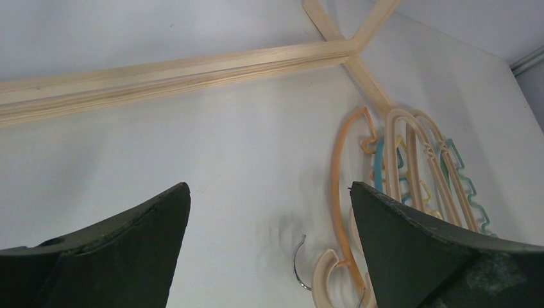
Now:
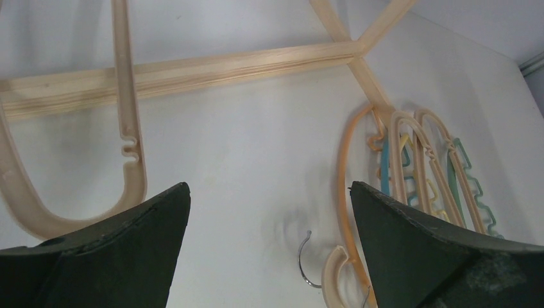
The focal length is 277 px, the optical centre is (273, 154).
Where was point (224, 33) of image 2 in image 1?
[218, 34]
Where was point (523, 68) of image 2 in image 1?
[514, 68]
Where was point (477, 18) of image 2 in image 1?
[470, 18]
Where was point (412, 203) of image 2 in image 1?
[407, 204]
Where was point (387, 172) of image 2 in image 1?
[380, 174]
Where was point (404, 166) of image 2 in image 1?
[398, 167]
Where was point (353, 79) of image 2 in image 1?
[347, 80]
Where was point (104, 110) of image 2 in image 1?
[95, 113]
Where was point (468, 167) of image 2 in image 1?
[461, 167]
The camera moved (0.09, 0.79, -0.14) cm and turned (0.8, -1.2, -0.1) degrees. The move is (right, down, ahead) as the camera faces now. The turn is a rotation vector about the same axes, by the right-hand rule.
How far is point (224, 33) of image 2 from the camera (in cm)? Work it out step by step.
Same point in image 1: (218, 34)
Lens distortion: small
With the camera's turn undone = (218, 34) rotated by (-0.8, 1.2, 0.1) degrees = (225, 39)
Shift in y = 39 - 33 = 6 px, too small to triangulate
Depth by eye ~ 38.4 cm
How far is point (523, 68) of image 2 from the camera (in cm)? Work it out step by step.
Same point in image 1: (514, 68)
Lens distortion: small
With the camera's turn undone = (514, 68) rotated by (-0.8, 1.2, 0.1) degrees = (523, 71)
Shift in y = 71 - 68 = 3 px, too small to triangulate
Depth by eye ~ 77.4 cm
